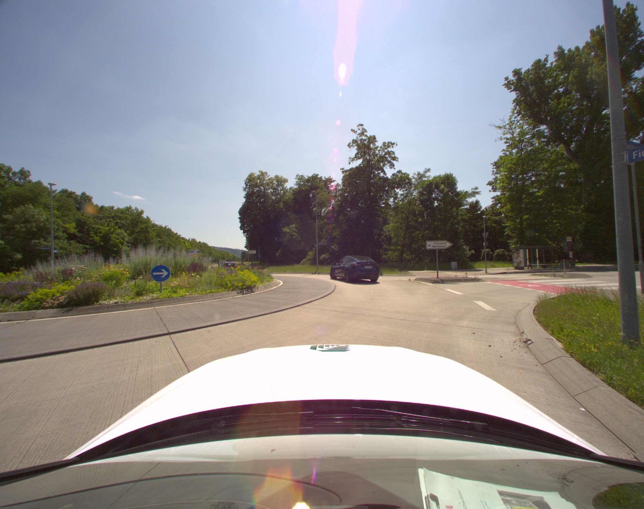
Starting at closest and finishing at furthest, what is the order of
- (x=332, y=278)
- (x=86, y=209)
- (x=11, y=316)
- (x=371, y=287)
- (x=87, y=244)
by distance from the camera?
(x=11, y=316)
(x=371, y=287)
(x=332, y=278)
(x=87, y=244)
(x=86, y=209)

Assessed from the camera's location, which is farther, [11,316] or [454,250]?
[454,250]

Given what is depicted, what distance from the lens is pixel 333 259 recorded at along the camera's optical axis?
120 feet

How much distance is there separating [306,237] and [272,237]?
310 inches

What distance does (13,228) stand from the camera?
31.9m

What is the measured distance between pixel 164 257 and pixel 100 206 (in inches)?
2206

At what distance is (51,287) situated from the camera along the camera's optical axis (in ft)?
23.4

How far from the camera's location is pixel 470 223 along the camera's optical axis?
44.2 meters

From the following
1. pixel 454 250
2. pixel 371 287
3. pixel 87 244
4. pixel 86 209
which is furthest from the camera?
pixel 86 209

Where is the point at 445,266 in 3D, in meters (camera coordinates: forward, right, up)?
(27.87, 13.79, -1.51)

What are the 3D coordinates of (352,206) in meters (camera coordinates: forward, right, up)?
(35.03, 3.85, 6.73)

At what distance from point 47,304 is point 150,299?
7.12ft

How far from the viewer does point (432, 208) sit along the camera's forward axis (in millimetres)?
30542

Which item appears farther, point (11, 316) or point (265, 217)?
point (265, 217)

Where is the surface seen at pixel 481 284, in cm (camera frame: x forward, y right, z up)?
(1266, 816, -163)

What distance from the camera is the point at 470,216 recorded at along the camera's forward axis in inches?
1851

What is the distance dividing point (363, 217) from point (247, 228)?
30.1 meters

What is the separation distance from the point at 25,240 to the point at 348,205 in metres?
44.9

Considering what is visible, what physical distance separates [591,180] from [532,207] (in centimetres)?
850

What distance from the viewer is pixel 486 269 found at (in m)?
26.1

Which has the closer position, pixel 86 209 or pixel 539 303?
pixel 539 303

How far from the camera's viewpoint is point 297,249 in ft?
159

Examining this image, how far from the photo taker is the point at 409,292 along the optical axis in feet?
32.9
